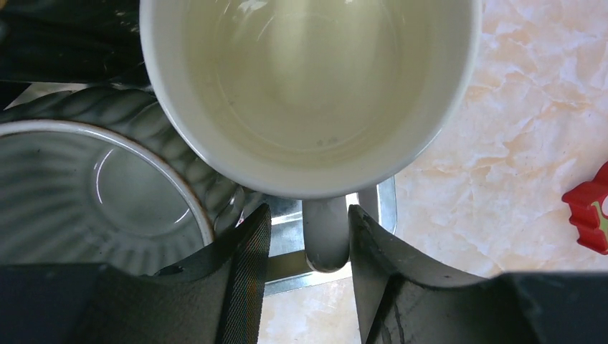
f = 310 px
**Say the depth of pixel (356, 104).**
Approximately 13.0 centimeters.

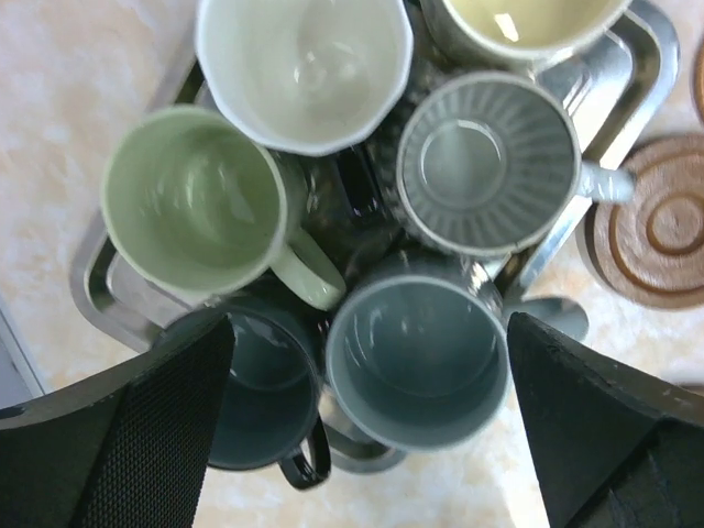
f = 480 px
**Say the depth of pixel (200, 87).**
Approximately 29.9 centimeters.

